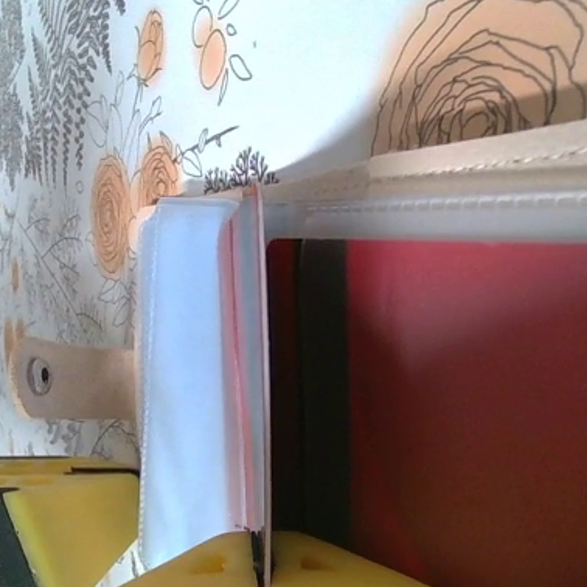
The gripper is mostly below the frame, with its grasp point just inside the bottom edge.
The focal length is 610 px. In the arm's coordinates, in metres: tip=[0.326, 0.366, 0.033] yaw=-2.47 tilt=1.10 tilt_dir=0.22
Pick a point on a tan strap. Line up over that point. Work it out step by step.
Tan strap: pixel (70, 382)
Where the gripper would land: (331, 545)
Gap right in the image ~ -0.083 m
Gap up in the image ~ 0.020 m
Image right, in the arm's axes = (cos(yaw), sin(yaw)) = (cos(-2.47), sin(-2.47)) = (-0.783, -0.622)
Image up, in the arm's axes = (-sin(yaw), cos(yaw)) = (0.622, -0.783)
Move = gap right * image right + gap up * image up = -0.083 * (-0.783, -0.622) + 0.020 * (0.622, -0.783) = (0.077, 0.036) m
Target = tip + move = (0.326, 0.366) + (0.077, 0.036) = (0.403, 0.402) m
Length of the move = sqrt(0.077**2 + 0.036**2) = 0.085 m
Already lined up (within 0.02 m)? 0.085 >= 0.02, so no
